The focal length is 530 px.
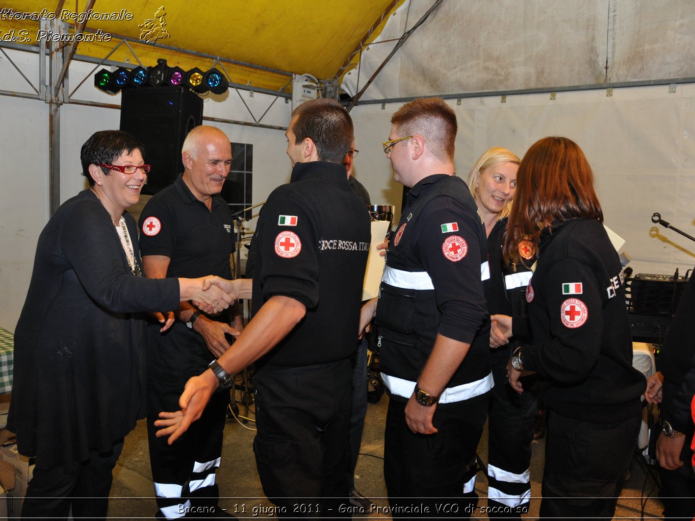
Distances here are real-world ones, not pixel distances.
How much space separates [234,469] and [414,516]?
2.01 meters

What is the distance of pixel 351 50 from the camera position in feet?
23.9

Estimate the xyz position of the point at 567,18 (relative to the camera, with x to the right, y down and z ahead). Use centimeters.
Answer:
(239, -263, 579)

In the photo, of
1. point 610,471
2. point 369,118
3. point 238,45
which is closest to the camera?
point 610,471

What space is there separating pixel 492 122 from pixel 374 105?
1745 millimetres

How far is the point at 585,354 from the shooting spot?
5.85 ft

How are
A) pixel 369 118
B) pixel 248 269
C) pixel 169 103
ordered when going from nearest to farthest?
pixel 248 269 < pixel 169 103 < pixel 369 118

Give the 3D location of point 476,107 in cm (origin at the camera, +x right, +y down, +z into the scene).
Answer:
(155, -185, 643)

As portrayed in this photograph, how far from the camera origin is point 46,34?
5019mm

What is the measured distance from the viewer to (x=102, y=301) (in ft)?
6.77

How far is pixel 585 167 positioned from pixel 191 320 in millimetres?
2001

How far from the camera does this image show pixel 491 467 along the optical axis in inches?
112

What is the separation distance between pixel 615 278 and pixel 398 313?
0.78 metres

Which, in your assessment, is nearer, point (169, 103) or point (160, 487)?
point (160, 487)

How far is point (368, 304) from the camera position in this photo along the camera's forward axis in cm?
264

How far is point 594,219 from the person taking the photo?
1944 millimetres

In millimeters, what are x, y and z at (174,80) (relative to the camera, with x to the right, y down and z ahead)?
(-1696, -1764, 5261)

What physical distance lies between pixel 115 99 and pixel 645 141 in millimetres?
5538

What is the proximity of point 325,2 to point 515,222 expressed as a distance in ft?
16.8

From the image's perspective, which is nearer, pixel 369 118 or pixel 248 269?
pixel 248 269

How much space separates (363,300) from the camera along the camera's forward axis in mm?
2972

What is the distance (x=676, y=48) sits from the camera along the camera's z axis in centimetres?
517

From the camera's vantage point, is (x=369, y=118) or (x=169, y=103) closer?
(x=169, y=103)
